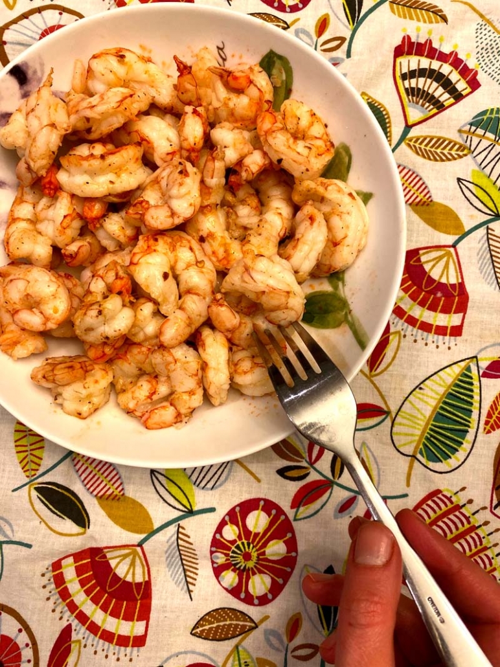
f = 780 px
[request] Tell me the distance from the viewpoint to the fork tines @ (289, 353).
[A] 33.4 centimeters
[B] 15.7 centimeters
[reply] [A] 33.4 centimeters
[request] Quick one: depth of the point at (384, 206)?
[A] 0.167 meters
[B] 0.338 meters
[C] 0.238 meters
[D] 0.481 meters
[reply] [B] 0.338 meters
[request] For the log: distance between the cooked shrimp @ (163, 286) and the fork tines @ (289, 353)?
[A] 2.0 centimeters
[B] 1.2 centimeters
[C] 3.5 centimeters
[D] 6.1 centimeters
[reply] [D] 6.1 centimeters
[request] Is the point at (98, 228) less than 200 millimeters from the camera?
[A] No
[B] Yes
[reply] [A] No
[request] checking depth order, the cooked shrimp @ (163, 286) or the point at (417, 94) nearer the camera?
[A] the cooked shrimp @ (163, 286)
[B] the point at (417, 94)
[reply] [A] the cooked shrimp @ (163, 286)
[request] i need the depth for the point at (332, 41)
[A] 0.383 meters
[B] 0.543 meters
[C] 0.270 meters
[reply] [A] 0.383 meters
